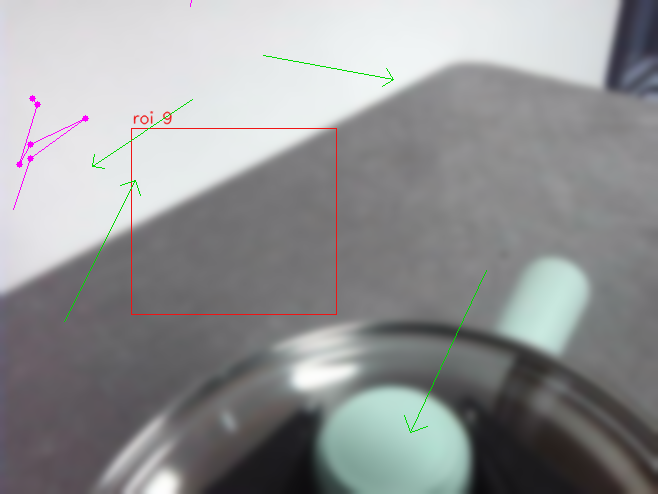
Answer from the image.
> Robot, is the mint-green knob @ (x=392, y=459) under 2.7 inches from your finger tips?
yes
